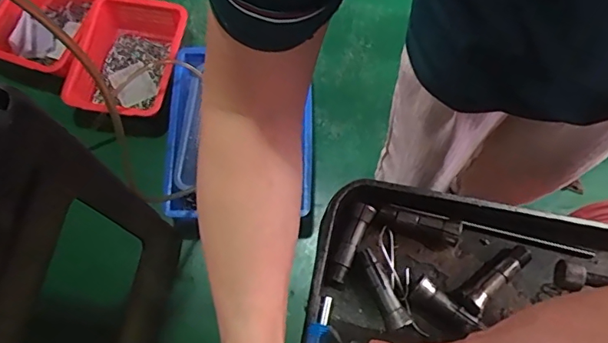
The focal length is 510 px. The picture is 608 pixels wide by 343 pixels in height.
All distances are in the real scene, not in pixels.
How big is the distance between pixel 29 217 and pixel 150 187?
0.719m

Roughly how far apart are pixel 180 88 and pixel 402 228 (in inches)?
32.54

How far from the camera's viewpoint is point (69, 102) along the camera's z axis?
1.198m

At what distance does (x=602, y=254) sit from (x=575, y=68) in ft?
0.641

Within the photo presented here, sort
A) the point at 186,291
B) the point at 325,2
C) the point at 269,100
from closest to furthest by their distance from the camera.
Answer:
the point at 325,2 → the point at 269,100 → the point at 186,291

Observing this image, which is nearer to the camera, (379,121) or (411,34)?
(411,34)

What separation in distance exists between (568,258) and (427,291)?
145 millimetres

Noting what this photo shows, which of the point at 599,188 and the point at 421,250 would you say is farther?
the point at 599,188

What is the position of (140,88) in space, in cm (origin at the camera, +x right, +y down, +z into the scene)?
(-39.4, -20.0, 121.7)

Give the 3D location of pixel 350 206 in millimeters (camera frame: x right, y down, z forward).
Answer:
(43, 32, 470)

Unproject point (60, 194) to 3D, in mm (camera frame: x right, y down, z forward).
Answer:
(-288, 27, 599)

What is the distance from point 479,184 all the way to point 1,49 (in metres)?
1.170

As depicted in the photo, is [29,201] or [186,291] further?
[186,291]

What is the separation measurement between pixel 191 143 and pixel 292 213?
32.57 inches

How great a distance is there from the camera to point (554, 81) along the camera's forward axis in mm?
401

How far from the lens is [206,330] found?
3.836 feet

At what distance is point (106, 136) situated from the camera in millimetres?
1249

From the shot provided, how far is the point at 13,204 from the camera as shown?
51.2 cm

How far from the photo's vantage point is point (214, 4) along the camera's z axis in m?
0.271

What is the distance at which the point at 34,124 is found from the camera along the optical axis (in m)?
0.545

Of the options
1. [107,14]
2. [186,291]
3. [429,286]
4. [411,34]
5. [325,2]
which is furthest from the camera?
[107,14]

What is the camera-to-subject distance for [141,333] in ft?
3.242

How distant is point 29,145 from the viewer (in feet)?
1.756
